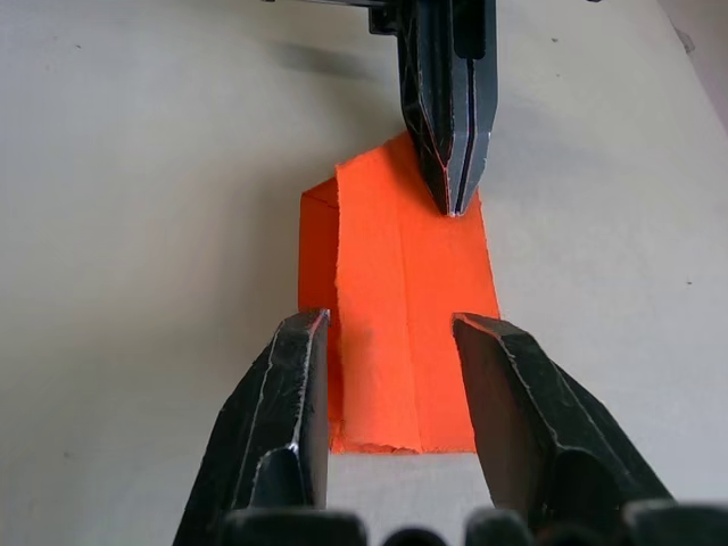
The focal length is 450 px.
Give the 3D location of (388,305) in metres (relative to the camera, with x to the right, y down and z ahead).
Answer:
(0.007, 0.010, 0.131)

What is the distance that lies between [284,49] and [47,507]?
162 mm

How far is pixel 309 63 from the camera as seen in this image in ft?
0.575

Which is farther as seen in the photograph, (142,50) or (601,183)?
(601,183)

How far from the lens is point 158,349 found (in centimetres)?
11.4

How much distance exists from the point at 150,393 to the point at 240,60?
0.120m

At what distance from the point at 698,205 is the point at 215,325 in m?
0.247

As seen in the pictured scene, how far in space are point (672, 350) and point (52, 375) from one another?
21.5cm

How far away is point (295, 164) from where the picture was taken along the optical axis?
155mm

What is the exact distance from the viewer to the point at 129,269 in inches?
4.63

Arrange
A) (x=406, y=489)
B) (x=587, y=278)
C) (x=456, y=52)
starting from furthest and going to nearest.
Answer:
(x=587, y=278)
(x=456, y=52)
(x=406, y=489)

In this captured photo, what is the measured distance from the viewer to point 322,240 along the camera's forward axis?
0.140 meters

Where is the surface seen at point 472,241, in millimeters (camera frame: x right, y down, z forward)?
(39, -10, 161)

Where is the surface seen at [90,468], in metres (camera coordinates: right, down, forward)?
(-0.060, 0.043, 0.096)

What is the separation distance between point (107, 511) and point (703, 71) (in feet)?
1.415

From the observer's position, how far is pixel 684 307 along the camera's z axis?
0.637ft

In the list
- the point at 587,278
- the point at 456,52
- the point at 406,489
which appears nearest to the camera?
the point at 406,489

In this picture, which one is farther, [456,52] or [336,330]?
[456,52]

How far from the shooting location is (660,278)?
0.648 ft

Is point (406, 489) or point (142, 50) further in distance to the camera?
point (142, 50)

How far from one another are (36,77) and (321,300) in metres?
0.104

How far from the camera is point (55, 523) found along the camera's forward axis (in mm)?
89

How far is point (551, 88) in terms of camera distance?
0.749 feet
